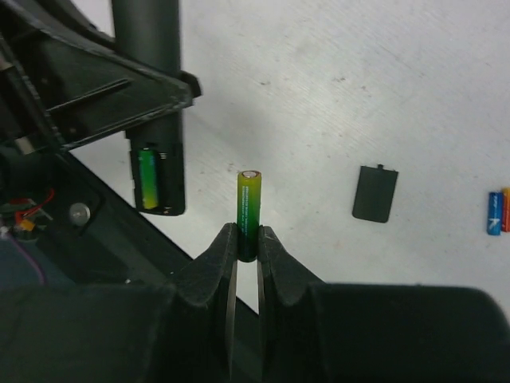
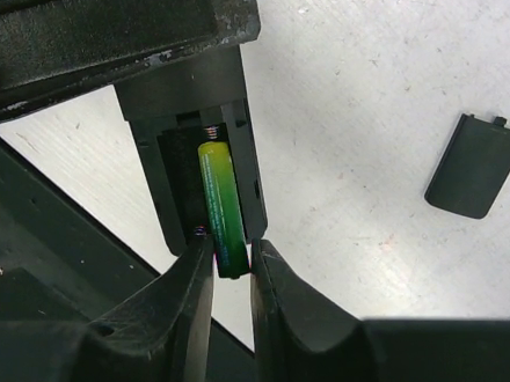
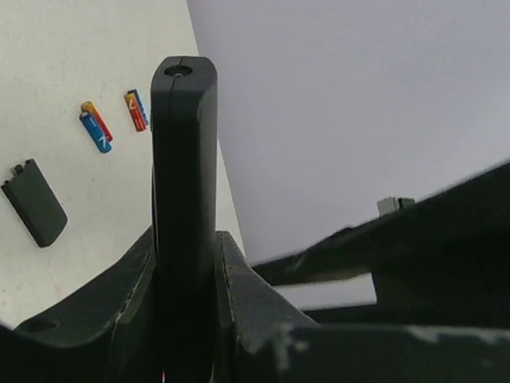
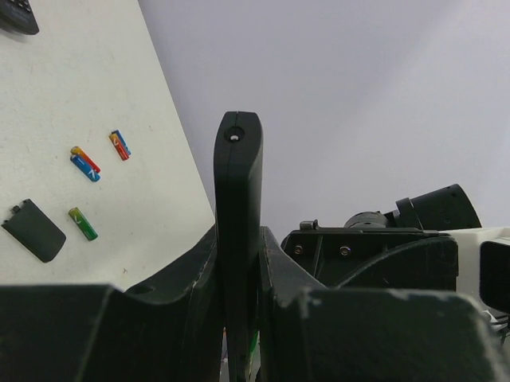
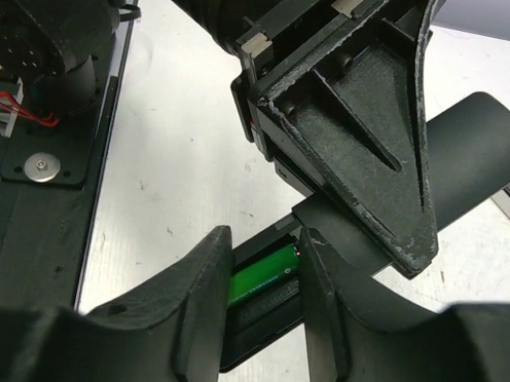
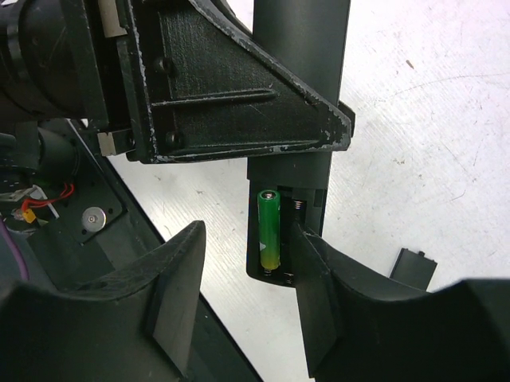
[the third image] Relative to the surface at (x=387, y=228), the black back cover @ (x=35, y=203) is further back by 15.3 centimeters.
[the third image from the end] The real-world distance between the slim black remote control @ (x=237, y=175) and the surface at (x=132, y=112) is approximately 56.1 centimeters.
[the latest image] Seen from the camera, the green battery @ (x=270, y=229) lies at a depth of 14.7 centimeters.
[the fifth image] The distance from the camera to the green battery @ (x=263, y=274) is 14.5 centimeters.
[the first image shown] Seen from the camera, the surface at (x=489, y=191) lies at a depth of 31.1 centimeters.
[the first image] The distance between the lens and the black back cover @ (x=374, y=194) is 32.9 centimeters.
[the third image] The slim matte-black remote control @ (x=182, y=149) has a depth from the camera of 8.5 centimeters.
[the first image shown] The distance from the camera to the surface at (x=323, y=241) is 35.0 centimeters.
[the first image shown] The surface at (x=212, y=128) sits 36.3 centimeters from the camera.
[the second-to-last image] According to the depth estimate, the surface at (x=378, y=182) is 14.4 centimeters from the camera.
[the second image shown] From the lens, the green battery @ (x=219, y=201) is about 14.1 centimeters away.
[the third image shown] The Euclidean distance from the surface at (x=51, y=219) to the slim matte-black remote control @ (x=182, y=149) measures 28.1 centimeters.
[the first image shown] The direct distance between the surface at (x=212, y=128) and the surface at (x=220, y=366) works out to 31.4 centimeters.
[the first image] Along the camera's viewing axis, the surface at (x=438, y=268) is 32.8 centimeters out.
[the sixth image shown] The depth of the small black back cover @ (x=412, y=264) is 33.0 centimeters.
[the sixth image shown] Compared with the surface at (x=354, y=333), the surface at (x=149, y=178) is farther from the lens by 31.0 centimeters.
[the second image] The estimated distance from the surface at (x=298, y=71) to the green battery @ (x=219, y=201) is 13.8 centimeters.
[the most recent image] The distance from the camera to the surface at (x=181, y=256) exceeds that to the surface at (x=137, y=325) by 3.8 centimeters.
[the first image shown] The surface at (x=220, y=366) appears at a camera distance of 7.3 centimeters.
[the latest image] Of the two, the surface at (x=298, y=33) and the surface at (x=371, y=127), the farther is the surface at (x=371, y=127).
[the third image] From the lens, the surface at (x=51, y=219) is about 32.9 centimeters away.
